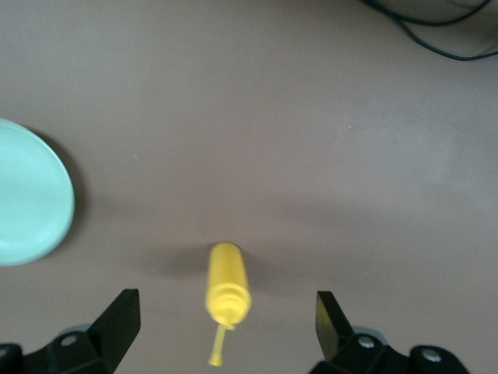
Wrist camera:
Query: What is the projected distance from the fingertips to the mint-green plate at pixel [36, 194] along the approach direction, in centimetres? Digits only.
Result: 26.7
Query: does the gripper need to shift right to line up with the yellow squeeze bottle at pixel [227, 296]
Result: no
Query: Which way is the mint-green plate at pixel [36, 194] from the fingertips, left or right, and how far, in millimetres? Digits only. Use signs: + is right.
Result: -291
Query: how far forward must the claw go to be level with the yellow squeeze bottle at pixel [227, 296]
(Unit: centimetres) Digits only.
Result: 15.4
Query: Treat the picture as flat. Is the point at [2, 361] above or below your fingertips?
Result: below
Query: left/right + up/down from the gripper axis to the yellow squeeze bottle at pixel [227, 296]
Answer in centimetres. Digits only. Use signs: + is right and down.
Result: (-1.3, 7.5)
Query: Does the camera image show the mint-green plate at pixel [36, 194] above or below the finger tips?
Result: above
